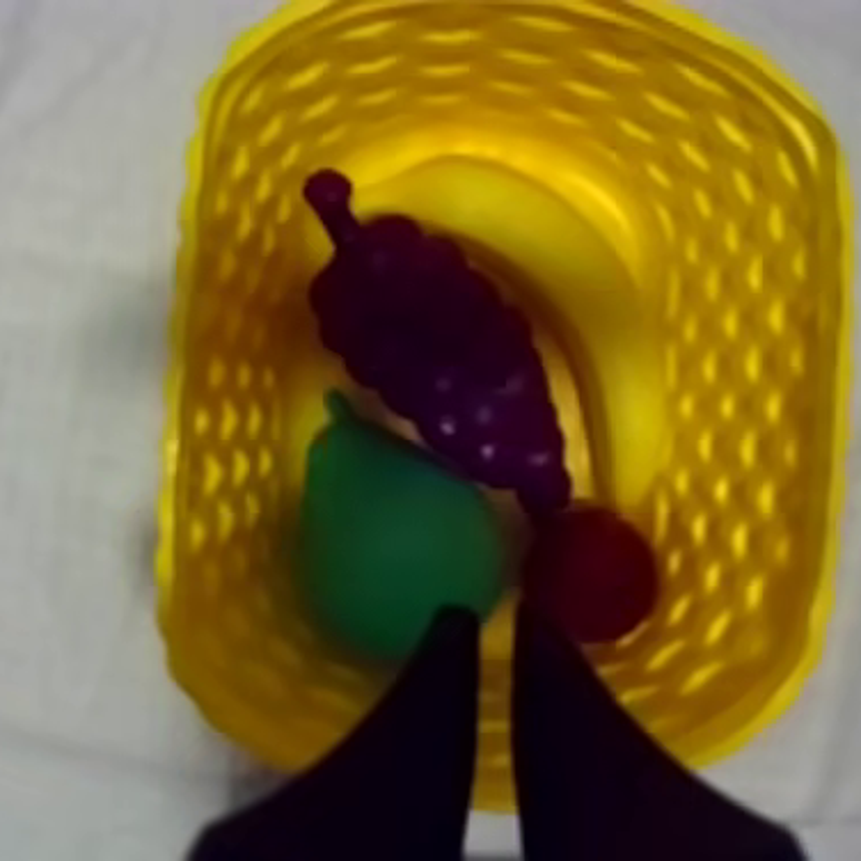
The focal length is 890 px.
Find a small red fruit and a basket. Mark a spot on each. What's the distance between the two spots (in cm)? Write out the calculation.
Small red fruit: at (589, 569), depth ≈ 28.3 cm
Basket: at (578, 129), depth ≈ 29.6 cm
Gap in the image plane ≈ 14.9 cm
Depth gap = 29.6 - 28.3 = 1.3 cm
Total distance = √(gap in the image plane² + depth gap²) = √(14.9² + 1.3²) = 15.0 cm
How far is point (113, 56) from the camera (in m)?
0.282
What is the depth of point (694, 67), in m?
0.239
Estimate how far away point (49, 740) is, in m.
0.283
